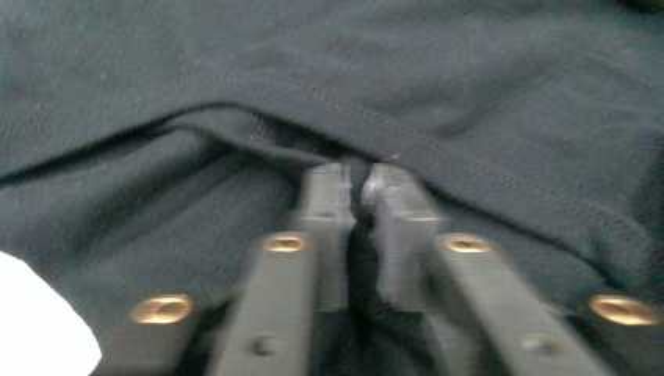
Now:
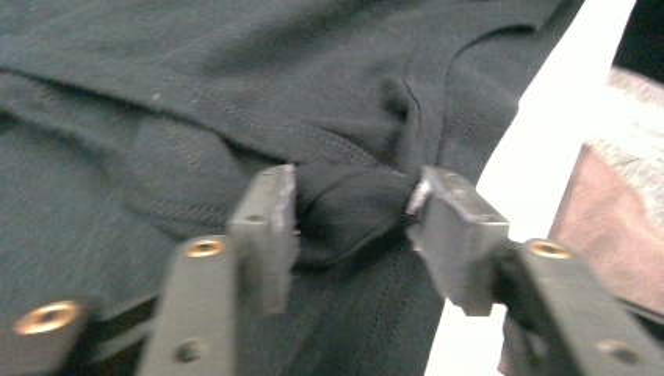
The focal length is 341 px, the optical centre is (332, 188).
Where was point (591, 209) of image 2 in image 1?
out of view
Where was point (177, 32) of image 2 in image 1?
out of view
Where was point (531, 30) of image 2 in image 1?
out of view
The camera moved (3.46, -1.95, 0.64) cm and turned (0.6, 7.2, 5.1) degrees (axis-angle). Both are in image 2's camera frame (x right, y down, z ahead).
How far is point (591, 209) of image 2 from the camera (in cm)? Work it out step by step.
Same point in image 1: out of view, so can't triangulate
Depth by eye ≈ 21.7 cm
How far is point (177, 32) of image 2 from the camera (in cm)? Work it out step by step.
Same point in image 1: out of view, so can't triangulate
Depth by eye ≈ 15.0 cm
